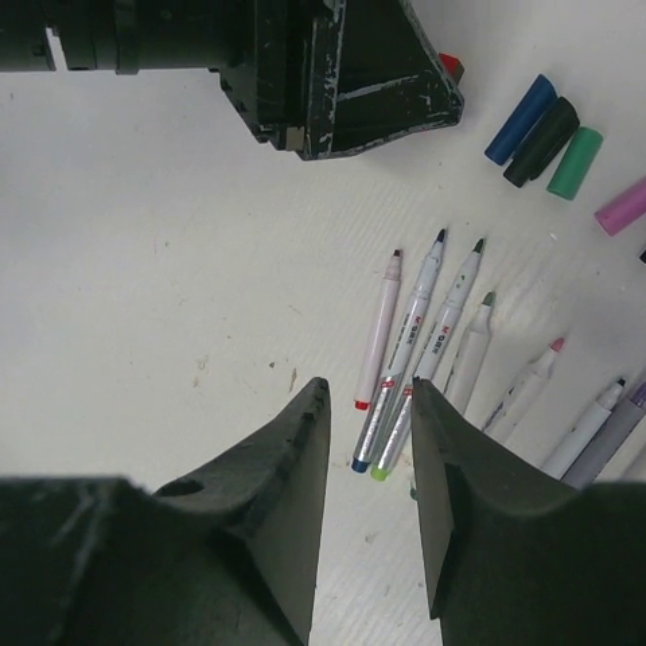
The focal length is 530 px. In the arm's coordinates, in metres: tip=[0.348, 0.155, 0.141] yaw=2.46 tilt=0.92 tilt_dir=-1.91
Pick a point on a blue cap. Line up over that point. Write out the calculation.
Blue cap: at (540, 97)
Where the gripper would land: (468, 356)
Error right in the picture: about 0.033 m
Error up in the picture: about 0.118 m
Picture right, in the arm's axes = (cos(yaw), sin(yaw)) = (cos(2.46), sin(2.46)) = (-0.777, 0.630)
Picture up, in the arm's axes = (-sin(yaw), cos(yaw)) = (-0.630, -0.777)
Move = error right * picture right + error up * picture up = 0.033 * (-0.777, 0.630) + 0.118 * (-0.630, -0.777) = (-0.100, -0.071) m
New position = tip + move = (0.348, 0.155) + (-0.100, -0.071) = (0.248, 0.084) m
Distance to move = sqrt((-0.100)^2 + (-0.071)^2) = 0.123 m
Lined up before moving (within 0.02 m)? 0.123 >= 0.02, so no
